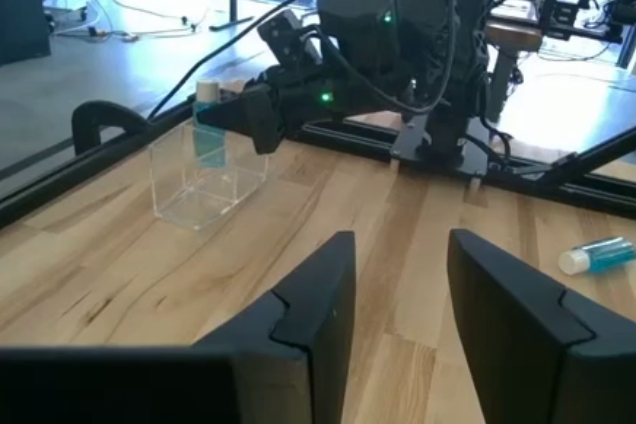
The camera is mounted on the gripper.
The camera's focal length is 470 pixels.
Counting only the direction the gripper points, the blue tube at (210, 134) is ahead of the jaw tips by 0.364 m.
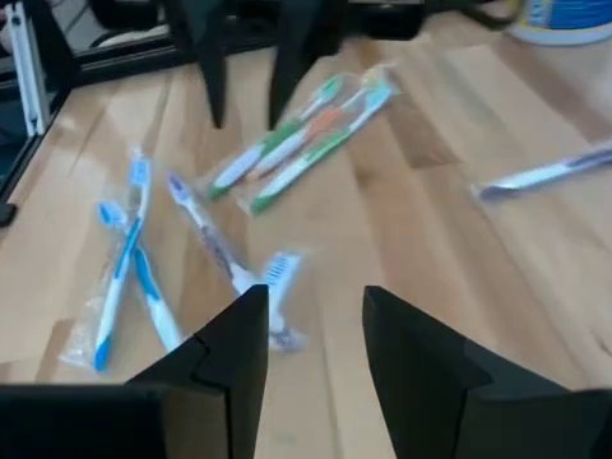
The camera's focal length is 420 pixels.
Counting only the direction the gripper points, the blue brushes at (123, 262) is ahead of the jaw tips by 0.166 m.
